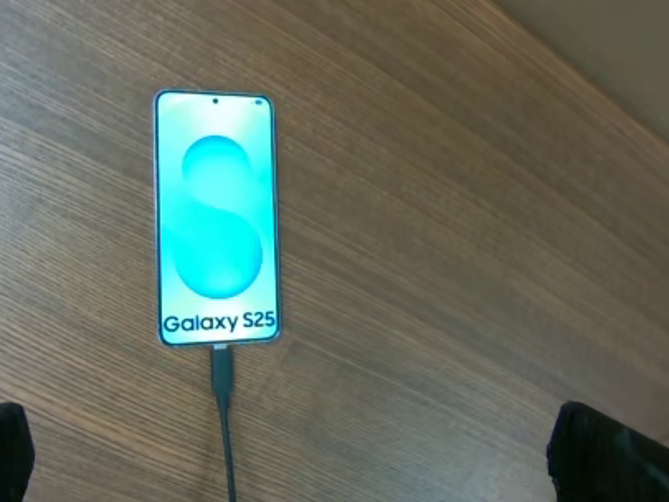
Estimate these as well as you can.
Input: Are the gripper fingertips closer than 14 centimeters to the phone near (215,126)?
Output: No
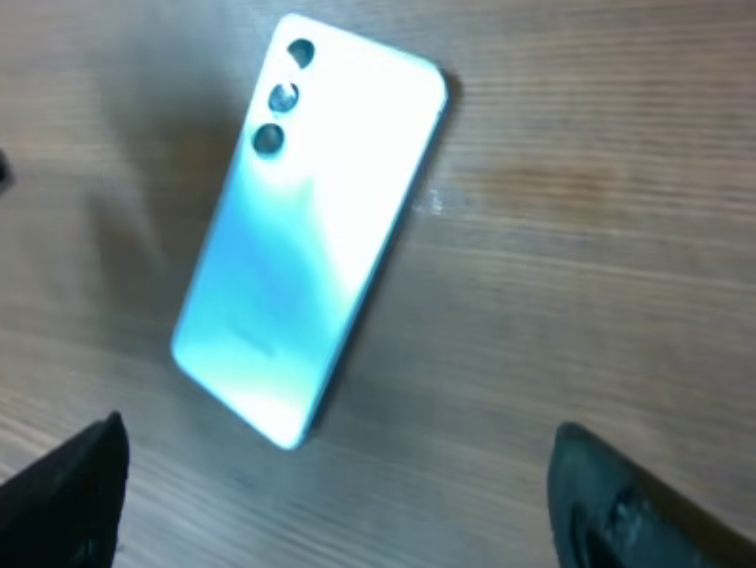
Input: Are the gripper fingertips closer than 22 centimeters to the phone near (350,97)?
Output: Yes
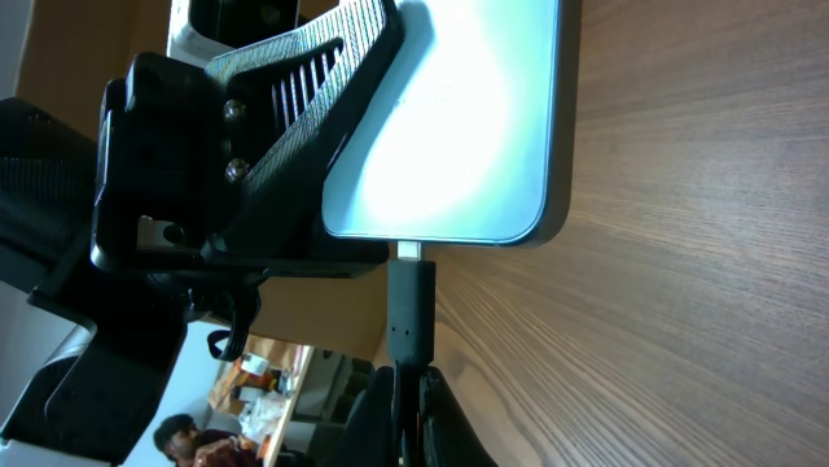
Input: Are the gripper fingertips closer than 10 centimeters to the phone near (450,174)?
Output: Yes
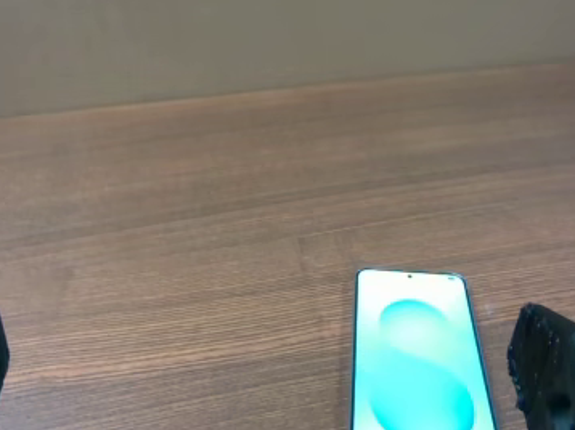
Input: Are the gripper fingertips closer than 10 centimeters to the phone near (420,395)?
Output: No
